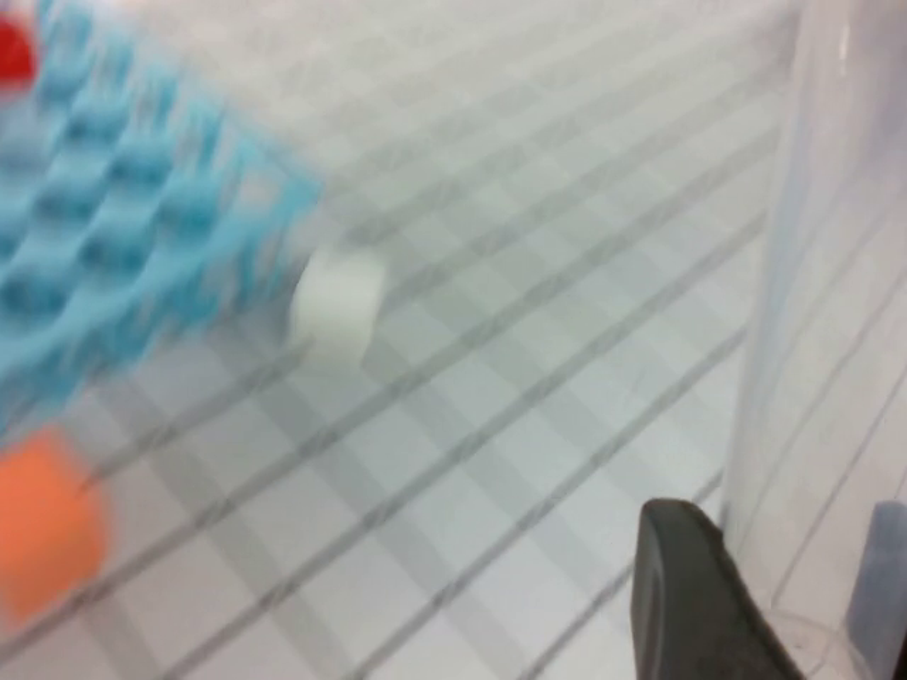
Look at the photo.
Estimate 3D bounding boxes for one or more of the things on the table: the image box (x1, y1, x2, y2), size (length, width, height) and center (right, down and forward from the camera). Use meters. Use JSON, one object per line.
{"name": "white plastic cap", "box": [289, 252, 385, 368], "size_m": [0.073, 0.036, 0.029], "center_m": [-0.050, -0.025, 0.399]}

